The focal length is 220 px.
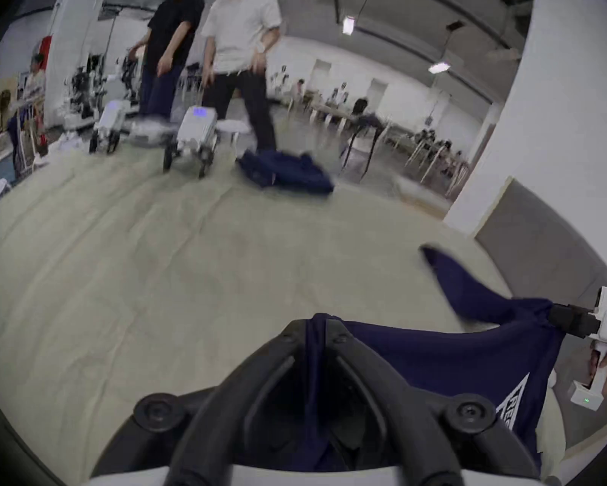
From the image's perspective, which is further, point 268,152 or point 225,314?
point 268,152

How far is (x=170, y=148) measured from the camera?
52.9 centimetres

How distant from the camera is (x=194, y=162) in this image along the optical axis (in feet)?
2.053

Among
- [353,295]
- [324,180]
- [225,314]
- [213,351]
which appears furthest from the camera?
[324,180]

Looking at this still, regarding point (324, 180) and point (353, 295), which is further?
point (324, 180)

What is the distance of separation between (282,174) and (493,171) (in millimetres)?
1275

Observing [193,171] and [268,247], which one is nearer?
[268,247]

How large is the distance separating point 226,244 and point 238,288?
103 mm

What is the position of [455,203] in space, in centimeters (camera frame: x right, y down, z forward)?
(108.8, -27.8, 127.8)

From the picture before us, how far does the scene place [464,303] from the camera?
1.386 ft

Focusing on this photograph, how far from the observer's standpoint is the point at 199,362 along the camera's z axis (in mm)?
235

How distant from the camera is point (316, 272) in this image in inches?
16.54

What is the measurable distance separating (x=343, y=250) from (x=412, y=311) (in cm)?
20.9

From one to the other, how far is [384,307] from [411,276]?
0.157 metres

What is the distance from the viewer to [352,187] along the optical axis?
0.833 meters

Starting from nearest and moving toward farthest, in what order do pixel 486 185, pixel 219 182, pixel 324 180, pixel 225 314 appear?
pixel 225 314 → pixel 219 182 → pixel 324 180 → pixel 486 185

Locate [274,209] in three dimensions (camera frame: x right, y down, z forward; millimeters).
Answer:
(-75, -86, 544)

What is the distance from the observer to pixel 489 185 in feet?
3.081

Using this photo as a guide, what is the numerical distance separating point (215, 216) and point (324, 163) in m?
2.414

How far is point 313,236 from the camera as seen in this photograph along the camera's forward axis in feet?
1.651

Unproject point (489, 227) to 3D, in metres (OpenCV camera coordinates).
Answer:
(0.918, -0.071, 0.799)

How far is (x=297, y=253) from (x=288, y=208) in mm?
169

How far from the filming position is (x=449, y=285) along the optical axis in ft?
1.571
